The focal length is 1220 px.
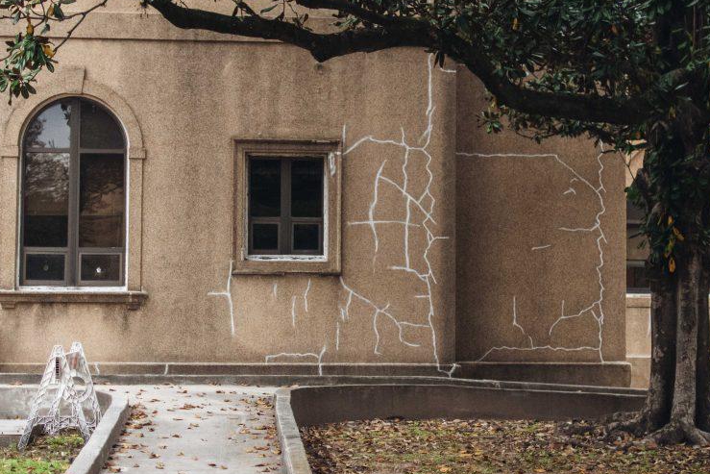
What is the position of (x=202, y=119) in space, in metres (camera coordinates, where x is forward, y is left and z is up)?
(16.70, 2.07, 1.59)

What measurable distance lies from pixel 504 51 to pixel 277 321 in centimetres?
568

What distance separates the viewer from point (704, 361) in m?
13.0

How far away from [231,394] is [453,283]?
12.9 ft

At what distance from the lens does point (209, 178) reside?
54.7 ft

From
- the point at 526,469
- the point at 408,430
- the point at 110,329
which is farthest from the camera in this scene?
the point at 110,329

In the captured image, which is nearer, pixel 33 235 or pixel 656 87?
pixel 656 87

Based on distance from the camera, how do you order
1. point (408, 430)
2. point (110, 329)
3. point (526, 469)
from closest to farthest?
1. point (526, 469)
2. point (408, 430)
3. point (110, 329)

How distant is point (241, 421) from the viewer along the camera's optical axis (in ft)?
40.2

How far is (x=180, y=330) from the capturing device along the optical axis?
16625 mm

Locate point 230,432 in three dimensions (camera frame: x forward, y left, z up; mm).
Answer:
(11613, 1173, -1837)

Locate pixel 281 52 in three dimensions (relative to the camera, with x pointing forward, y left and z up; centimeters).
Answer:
(1676, 101, 252)

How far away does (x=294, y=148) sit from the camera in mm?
16778

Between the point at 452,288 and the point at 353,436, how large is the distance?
426cm

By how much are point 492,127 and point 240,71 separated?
12.5ft

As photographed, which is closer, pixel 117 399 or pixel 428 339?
pixel 117 399

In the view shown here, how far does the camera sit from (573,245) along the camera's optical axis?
17.7 meters

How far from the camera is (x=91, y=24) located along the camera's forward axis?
54.4ft

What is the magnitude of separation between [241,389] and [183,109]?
4.07 meters

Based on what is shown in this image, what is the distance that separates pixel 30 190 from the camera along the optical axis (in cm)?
1681

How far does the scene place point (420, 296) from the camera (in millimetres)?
16783

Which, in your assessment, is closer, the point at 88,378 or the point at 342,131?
the point at 88,378

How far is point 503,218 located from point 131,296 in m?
5.39
